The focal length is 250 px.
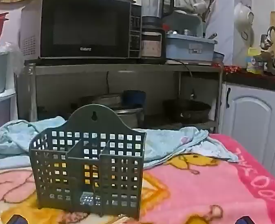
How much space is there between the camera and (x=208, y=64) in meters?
1.53

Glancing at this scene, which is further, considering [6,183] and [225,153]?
[225,153]

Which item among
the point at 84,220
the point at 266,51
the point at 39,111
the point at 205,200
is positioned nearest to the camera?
the point at 84,220

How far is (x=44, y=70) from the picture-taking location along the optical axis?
841 millimetres

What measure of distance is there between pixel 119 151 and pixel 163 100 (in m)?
1.35

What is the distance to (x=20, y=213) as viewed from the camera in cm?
35.2

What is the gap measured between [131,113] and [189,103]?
0.62 metres

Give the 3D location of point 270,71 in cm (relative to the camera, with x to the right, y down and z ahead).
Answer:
(98.9, -33.4, 168.3)

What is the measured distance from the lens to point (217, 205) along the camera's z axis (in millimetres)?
383

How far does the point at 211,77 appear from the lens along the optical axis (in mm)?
1590

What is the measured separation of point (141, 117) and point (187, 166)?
65.5cm

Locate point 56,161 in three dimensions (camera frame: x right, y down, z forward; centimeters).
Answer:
(-12.1, 7.2, 35.4)

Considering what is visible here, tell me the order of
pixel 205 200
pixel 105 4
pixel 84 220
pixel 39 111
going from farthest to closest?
pixel 39 111, pixel 105 4, pixel 205 200, pixel 84 220

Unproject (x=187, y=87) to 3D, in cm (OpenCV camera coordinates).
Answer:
(35.3, -18.4, 177.3)

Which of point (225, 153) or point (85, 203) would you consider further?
point (225, 153)

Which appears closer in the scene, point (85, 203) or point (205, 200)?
point (85, 203)

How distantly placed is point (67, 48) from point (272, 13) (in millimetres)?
1633

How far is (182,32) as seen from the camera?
58.96 inches

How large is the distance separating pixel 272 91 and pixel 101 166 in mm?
1267

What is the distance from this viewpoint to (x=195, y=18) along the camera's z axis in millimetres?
1566

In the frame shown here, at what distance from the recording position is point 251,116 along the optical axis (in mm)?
1420

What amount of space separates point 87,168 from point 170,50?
1.06m

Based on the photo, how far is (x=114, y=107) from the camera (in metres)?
1.19
